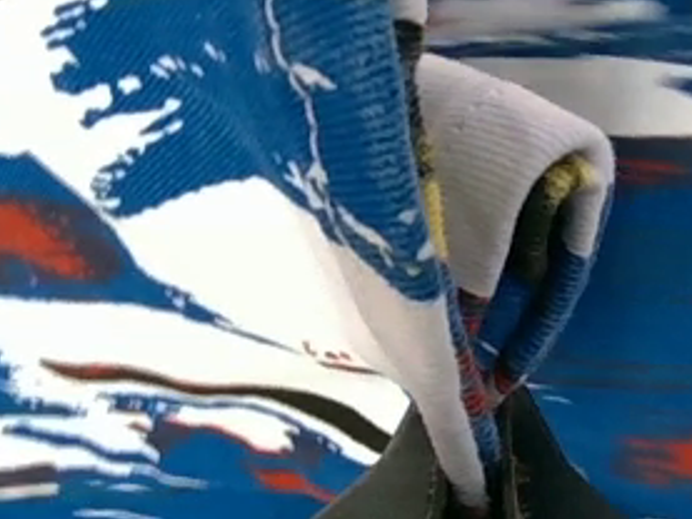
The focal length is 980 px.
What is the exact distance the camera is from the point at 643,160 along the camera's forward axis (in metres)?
0.23

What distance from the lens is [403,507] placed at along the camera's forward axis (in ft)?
0.30

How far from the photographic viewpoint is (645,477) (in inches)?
9.60

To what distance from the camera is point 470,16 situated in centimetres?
24.1

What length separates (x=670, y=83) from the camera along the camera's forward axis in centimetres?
22.4

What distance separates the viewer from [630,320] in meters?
0.24

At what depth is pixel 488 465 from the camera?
4.14 inches

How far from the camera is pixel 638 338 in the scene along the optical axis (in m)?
0.24

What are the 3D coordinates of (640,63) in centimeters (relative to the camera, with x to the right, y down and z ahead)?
(7.0, -4.7, 22.6)

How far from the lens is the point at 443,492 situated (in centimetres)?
9.8
